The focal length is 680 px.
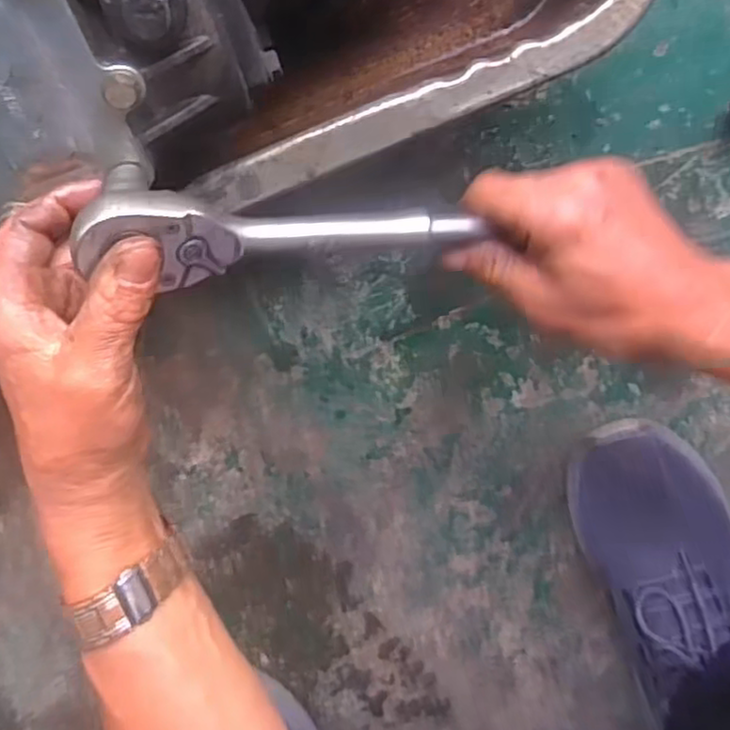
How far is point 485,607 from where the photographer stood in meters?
0.559

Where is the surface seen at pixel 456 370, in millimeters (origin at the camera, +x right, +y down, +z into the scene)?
(63, -2, 496)

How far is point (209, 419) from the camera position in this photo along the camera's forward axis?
19.61 inches

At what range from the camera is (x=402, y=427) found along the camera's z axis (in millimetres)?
510

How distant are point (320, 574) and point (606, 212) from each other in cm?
36.0

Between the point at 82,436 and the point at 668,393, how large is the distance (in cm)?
40.6

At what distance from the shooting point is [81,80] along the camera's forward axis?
0.262 m

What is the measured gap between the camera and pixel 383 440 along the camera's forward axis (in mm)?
514

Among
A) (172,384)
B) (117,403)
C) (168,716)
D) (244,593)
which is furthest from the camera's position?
(244,593)

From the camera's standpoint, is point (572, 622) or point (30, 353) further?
point (572, 622)

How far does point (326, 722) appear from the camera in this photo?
0.587 m

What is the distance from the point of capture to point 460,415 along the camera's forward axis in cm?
50.8

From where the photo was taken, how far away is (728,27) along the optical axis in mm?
414

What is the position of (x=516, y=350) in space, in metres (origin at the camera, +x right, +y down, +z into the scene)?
(0.105, -0.016, 0.491)

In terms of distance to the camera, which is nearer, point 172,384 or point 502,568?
point 172,384

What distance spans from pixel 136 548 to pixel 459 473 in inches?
11.05

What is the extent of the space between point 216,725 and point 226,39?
29.2 cm

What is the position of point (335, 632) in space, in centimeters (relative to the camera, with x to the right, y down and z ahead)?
(-2.5, 19.0, 56.5)

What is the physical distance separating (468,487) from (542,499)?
55mm

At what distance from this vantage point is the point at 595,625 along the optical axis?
570 millimetres

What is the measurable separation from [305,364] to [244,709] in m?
0.225

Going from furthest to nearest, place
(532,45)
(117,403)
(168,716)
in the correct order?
(532,45), (168,716), (117,403)

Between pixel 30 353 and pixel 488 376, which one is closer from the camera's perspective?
pixel 30 353
